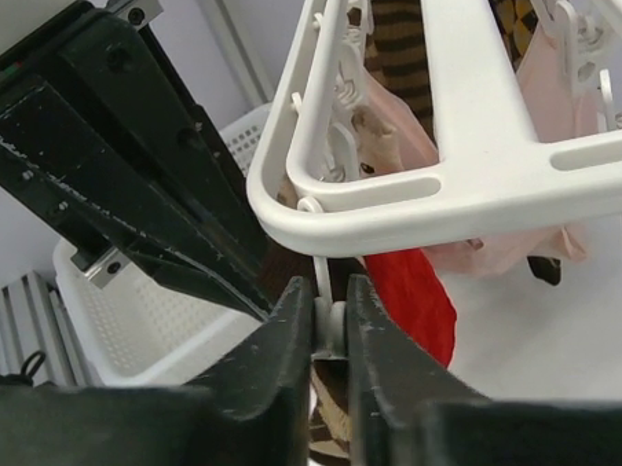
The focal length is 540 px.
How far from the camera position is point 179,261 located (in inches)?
8.24

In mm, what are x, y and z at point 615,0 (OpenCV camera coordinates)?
(90, -68, 150)

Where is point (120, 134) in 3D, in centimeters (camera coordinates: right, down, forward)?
(-6.0, -3.2, 17.4)

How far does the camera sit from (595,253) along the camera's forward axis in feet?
1.84

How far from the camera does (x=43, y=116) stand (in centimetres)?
15.9

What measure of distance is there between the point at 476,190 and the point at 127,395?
0.10 metres

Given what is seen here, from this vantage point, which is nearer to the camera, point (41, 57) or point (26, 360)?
point (41, 57)

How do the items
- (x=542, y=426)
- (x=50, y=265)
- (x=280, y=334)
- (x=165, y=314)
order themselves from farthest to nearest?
(x=50, y=265), (x=165, y=314), (x=280, y=334), (x=542, y=426)

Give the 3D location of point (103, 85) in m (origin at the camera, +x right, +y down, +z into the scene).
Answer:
(-0.063, -0.045, 0.166)

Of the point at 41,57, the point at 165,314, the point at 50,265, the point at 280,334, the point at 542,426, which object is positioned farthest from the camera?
the point at 50,265

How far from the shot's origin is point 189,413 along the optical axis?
4.1 cm

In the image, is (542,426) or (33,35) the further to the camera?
(33,35)

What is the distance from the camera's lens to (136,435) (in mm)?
34

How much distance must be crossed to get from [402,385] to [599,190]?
65 millimetres

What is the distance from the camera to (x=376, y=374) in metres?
0.09

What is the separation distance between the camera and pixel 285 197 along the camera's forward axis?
0.479ft

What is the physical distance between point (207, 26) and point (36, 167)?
60.7 centimetres

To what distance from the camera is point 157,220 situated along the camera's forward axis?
17.9cm

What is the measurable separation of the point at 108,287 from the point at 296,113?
581 mm

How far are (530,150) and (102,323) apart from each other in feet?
1.83

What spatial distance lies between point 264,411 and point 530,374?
50.6 cm

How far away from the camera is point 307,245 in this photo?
13.3cm

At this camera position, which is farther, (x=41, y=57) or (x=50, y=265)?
(x=50, y=265)
